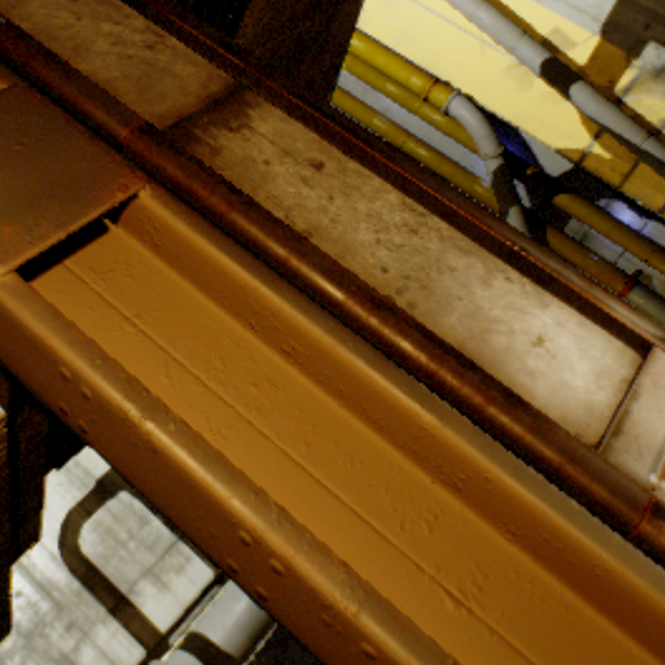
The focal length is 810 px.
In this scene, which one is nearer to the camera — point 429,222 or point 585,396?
point 585,396

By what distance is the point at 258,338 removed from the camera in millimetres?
1947

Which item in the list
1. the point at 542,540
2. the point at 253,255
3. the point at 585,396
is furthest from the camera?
the point at 585,396

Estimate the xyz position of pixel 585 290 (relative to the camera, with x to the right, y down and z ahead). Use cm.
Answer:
(65, -12, 215)

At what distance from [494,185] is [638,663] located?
751 cm

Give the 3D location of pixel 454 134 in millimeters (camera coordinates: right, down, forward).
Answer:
(1403, -2344, 9242)

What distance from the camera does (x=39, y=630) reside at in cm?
677

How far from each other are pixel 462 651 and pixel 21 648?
598cm

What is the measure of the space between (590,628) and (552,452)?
13.6 inches

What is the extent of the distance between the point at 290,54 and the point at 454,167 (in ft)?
19.0

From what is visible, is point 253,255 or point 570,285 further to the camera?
point 570,285

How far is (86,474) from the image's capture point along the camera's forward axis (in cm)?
759

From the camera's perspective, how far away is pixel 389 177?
2.27m

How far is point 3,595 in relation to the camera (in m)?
3.48

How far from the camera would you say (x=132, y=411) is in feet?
5.15

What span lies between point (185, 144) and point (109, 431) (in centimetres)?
87

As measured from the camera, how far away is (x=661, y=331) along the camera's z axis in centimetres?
214

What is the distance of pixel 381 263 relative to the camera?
2090 millimetres

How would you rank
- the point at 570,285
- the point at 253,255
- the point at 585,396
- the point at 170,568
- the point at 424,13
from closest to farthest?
the point at 253,255 < the point at 585,396 < the point at 570,285 < the point at 170,568 < the point at 424,13

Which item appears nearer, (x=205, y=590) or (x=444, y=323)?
(x=444, y=323)

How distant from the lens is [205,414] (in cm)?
180

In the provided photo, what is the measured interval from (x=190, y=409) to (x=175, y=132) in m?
0.82

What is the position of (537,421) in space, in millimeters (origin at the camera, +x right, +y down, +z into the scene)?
(444, 180, 1853)
